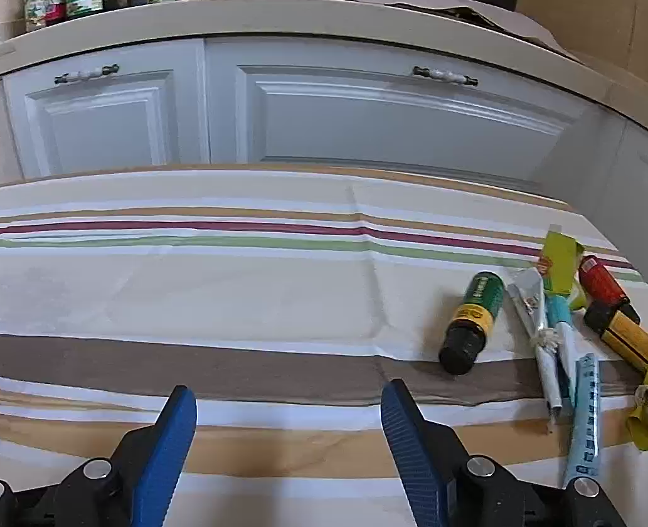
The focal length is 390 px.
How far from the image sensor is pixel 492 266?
264mm

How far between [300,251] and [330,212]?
60 mm

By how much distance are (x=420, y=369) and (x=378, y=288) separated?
0.063 meters

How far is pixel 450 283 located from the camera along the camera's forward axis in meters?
0.241

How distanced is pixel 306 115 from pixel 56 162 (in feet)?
1.518

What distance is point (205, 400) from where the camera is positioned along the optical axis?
0.154 metres

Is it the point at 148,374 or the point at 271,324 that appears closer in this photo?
the point at 148,374

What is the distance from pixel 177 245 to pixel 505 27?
0.684 metres

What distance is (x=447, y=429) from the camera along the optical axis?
0.090 meters

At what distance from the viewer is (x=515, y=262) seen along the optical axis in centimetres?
27.4

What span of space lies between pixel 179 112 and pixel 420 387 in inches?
22.42

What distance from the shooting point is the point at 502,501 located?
2.44 inches

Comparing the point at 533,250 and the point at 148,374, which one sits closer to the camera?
the point at 148,374

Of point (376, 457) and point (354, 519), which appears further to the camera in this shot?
point (376, 457)

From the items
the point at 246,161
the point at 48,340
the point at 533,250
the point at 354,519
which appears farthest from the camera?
the point at 246,161

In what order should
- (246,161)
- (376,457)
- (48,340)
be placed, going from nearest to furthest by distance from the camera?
(376,457), (48,340), (246,161)

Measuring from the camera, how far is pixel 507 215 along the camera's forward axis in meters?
0.340

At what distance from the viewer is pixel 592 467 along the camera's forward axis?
5.10 inches

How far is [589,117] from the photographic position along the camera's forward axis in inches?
24.74

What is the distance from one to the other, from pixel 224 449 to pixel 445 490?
0.321ft

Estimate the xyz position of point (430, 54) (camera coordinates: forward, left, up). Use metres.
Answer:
(0.552, -0.180, 0.346)

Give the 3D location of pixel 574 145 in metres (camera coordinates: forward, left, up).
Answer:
(0.671, -0.540, 0.262)

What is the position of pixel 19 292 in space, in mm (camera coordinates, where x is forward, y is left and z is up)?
(191, 196, -15)
